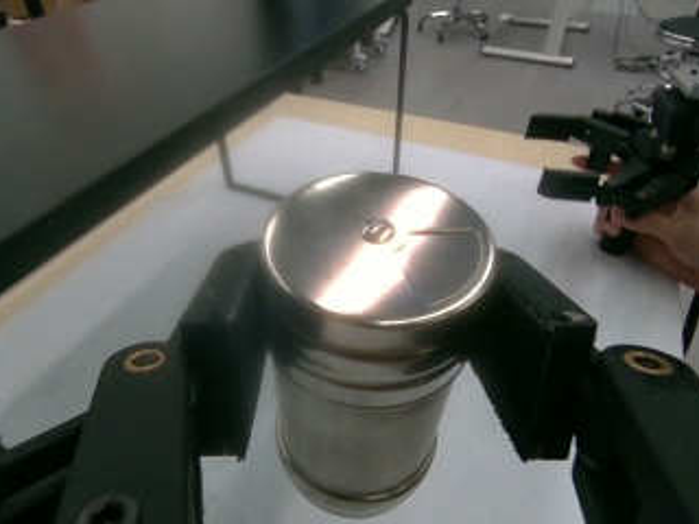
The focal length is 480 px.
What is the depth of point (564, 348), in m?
0.071
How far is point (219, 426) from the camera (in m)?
0.077
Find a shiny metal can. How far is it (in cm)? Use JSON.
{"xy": [378, 249], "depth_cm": 8.1}
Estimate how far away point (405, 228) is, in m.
0.086
